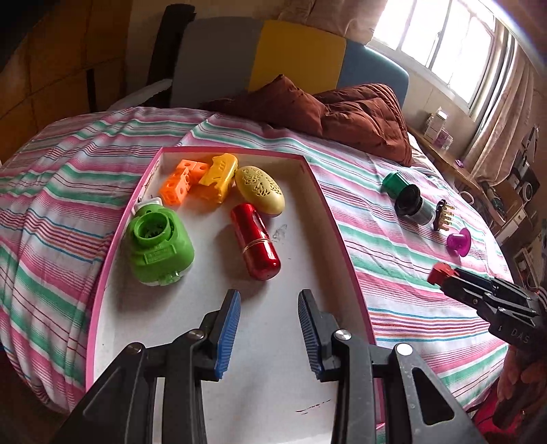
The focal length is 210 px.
Q: How much is the width of the glossy red metal cylinder? A rough figure will do.
A: ~1 inch
Q: From the camera, how far is the green plug toy at 160,247? A rough figure will do.
A: ~5 inches
Q: Depth to the glossy red metal cylinder, please. A rough figure will do.
A: ~6 inches
